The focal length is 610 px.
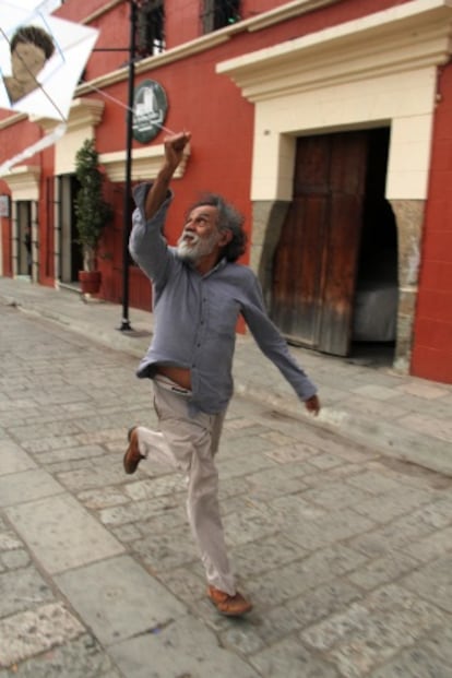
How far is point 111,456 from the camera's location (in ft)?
14.9

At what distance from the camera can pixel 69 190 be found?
46.8ft

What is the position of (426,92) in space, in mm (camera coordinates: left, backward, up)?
(-2065, -6277, 2543)

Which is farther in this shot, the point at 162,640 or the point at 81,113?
the point at 81,113

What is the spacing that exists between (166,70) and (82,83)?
340cm

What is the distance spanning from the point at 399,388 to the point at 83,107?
8959 mm

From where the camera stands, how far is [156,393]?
281 cm

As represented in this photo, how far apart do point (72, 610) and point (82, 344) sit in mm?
6654

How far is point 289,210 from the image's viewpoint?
8.28m

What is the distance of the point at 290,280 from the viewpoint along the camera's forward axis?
830 centimetres

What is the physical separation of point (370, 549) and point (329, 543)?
0.73ft

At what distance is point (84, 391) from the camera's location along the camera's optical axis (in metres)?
6.38

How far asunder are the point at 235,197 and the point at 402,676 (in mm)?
7402

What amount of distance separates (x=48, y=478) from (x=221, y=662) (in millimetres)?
2095

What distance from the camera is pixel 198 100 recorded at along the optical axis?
9578 millimetres

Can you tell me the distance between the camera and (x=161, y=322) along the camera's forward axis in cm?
277

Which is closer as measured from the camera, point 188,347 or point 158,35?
point 188,347

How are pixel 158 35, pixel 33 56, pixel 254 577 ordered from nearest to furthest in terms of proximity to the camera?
1. pixel 254 577
2. pixel 33 56
3. pixel 158 35

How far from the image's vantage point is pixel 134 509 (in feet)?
12.1

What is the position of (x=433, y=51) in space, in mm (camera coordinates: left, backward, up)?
(-2077, -6082, 2867)

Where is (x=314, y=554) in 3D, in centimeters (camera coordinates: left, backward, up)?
(-47, -324, -115)

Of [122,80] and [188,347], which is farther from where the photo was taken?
[122,80]

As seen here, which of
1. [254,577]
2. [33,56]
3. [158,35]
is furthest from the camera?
[158,35]
